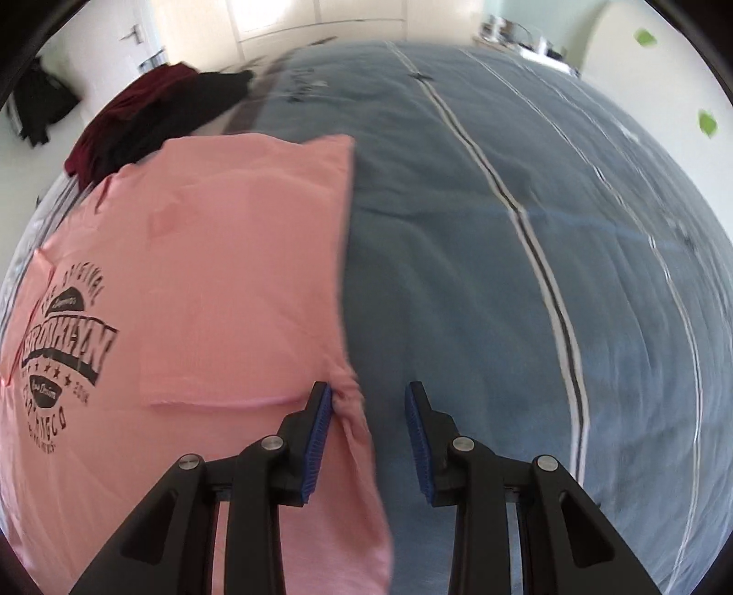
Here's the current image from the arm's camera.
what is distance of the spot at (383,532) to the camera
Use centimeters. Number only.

10.6

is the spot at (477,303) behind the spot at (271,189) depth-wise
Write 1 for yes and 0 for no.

0

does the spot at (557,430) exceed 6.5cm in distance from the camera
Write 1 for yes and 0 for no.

1

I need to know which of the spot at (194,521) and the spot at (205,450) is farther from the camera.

spot at (205,450)

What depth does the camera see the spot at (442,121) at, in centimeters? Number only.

24.7

